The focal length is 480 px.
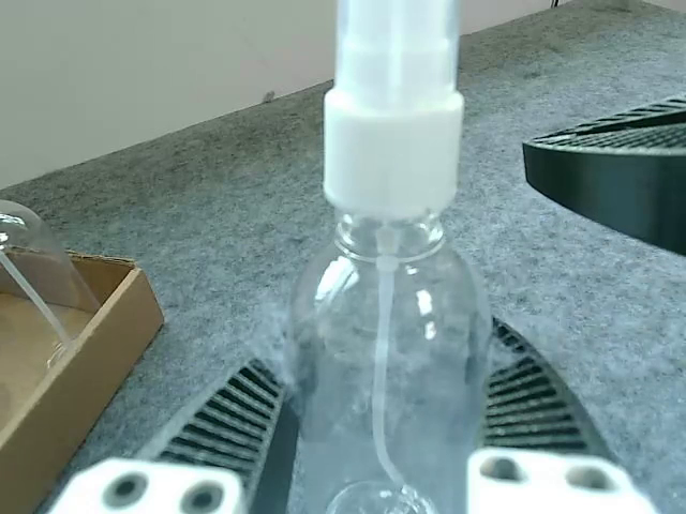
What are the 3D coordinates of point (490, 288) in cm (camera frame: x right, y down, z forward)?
(8.1, 1.8, 26.7)

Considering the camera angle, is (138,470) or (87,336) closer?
(138,470)

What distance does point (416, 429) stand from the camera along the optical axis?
104 millimetres

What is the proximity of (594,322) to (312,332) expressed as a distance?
0.195 meters

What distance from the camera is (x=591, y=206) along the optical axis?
0.102m

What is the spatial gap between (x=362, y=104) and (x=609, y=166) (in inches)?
2.11

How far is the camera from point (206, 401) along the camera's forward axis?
3.75 inches

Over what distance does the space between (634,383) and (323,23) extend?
0.397m

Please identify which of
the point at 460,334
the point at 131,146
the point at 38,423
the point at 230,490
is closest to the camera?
the point at 230,490

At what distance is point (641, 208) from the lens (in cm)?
9.1

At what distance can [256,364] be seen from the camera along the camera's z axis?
0.107m

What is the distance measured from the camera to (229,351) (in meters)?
0.250

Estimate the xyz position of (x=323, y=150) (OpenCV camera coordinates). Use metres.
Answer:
(-0.016, -0.085, 0.394)

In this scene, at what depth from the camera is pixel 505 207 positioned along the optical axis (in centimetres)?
31.9

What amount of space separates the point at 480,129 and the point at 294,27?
197 millimetres

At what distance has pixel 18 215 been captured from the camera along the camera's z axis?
0.671 ft

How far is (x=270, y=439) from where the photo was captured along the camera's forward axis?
91 mm

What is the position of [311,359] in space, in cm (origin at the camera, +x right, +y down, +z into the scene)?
(-0.7, 2.2, 10.3)

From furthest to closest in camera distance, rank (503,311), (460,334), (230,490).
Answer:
(503,311) → (460,334) → (230,490)

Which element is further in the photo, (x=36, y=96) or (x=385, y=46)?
(x=36, y=96)

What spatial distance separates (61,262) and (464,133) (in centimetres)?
30.2

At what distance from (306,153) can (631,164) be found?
0.319 metres

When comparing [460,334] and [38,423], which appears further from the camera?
[38,423]
